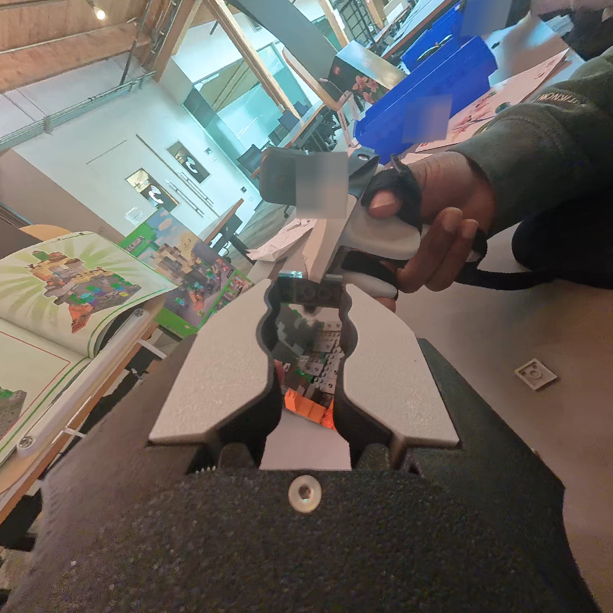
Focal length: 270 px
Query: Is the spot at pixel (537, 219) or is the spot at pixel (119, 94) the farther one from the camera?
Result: Probably the spot at pixel (119, 94).
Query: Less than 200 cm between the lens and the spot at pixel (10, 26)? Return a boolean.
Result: false
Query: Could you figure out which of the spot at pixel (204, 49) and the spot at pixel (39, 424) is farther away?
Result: The spot at pixel (204, 49), I'd say.
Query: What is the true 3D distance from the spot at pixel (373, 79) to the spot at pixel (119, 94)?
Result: 551 cm or so.
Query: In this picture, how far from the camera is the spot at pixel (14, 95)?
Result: About 346 cm from the camera.
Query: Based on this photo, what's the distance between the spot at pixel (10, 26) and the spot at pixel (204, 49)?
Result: It comes to 282 cm.
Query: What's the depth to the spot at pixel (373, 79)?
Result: I'd say 86 cm.
